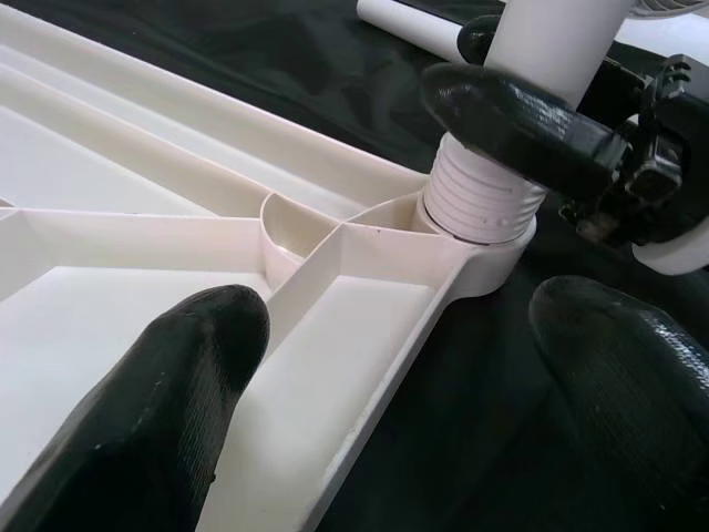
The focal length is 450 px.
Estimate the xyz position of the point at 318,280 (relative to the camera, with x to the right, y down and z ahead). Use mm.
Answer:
(-16, 6, 171)

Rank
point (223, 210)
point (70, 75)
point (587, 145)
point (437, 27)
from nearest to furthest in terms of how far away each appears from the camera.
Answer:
point (587, 145)
point (223, 210)
point (70, 75)
point (437, 27)

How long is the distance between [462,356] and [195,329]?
12.7 cm

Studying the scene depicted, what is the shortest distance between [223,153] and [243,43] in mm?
144

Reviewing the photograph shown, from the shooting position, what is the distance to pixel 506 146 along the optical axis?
13.2cm

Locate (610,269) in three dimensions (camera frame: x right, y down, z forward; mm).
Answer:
(115, 2, 204)

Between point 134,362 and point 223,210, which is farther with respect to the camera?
point 223,210

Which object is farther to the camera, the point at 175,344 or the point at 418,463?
the point at 418,463

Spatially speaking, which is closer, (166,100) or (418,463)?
(418,463)

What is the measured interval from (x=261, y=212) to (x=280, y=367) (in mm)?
62

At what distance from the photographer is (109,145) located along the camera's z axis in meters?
0.226

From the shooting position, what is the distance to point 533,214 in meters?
0.176

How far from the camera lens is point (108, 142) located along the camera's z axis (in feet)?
0.739

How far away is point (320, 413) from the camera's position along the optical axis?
14.2cm

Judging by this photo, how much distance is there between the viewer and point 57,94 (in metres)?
0.236

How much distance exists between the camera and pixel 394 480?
14.3 centimetres

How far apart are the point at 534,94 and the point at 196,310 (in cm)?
10.8

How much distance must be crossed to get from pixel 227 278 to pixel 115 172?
0.094 m

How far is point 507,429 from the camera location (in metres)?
0.157

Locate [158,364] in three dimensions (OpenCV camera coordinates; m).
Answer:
(-0.029, 0.014, 0.064)

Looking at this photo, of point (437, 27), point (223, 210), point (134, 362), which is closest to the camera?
point (134, 362)

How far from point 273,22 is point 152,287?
27.6 cm

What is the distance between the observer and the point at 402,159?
252mm
